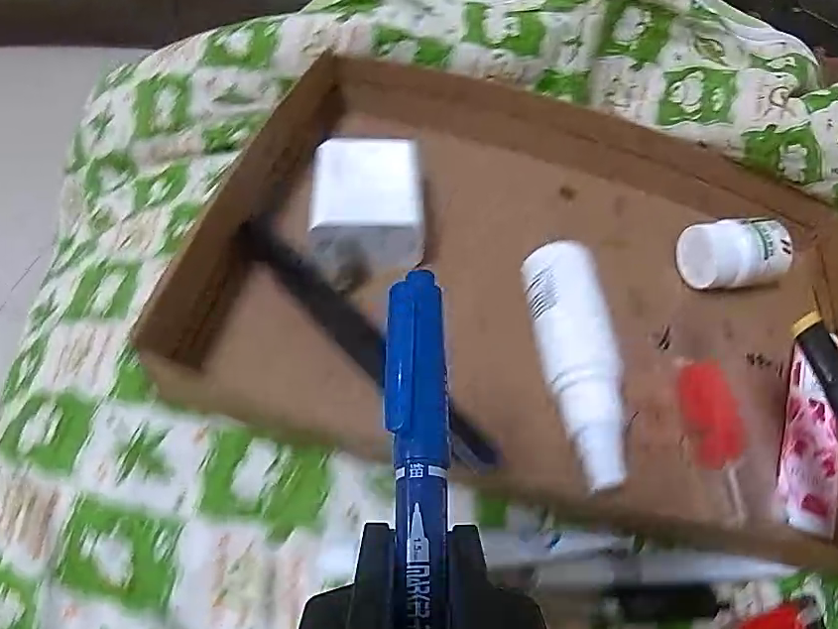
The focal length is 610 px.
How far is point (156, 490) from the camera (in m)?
0.20
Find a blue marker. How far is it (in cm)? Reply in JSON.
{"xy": [415, 331], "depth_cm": 13.2}
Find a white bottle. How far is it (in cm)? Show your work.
Location: (574, 336)
Edges: (544, 375), (619, 356)
Apparent size = √((619 − 544)² + (375 − 356)²) = 77 px
Actual size ≈ 2.9 cm
Depth = focal length × actual size / apparent size = 610 × 2.9 / 77 = 23.0 cm
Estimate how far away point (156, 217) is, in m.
0.28
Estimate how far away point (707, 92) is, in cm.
27.0
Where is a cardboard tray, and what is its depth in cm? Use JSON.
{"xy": [520, 171], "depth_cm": 30.5}
